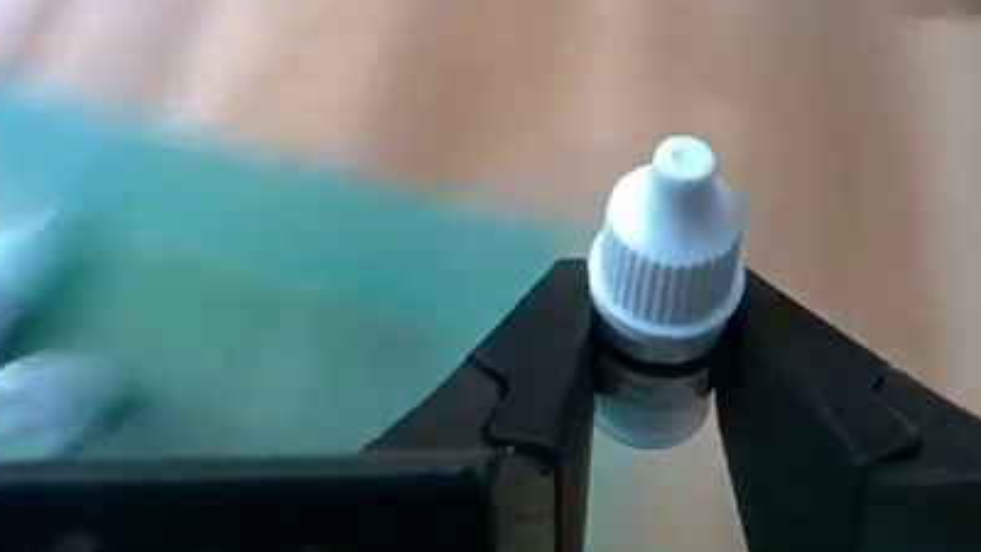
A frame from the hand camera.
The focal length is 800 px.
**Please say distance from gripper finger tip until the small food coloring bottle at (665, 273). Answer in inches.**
1.1

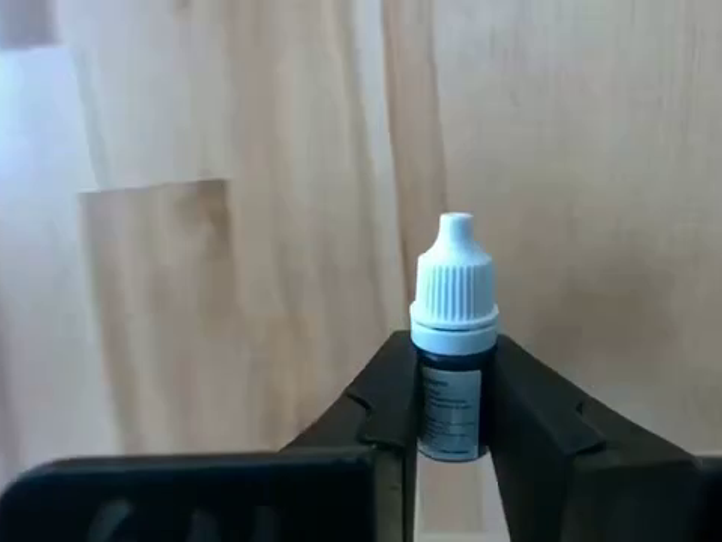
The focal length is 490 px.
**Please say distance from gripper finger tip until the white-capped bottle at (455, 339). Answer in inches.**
0.9

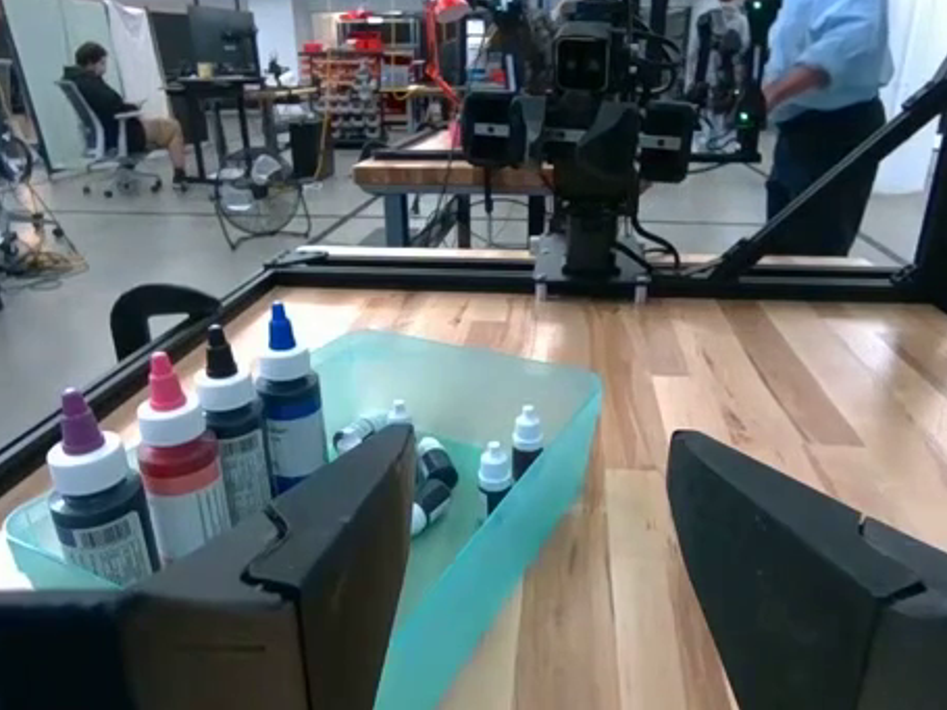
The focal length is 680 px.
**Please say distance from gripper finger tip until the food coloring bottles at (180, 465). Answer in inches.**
9.6

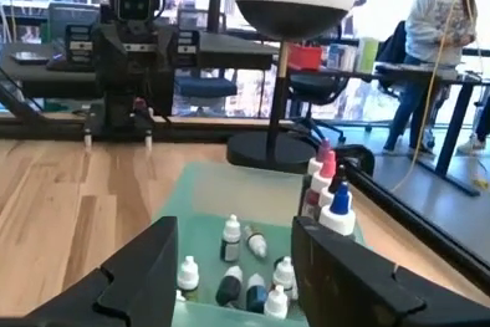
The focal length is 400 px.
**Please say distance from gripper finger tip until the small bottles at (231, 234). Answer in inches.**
12.1

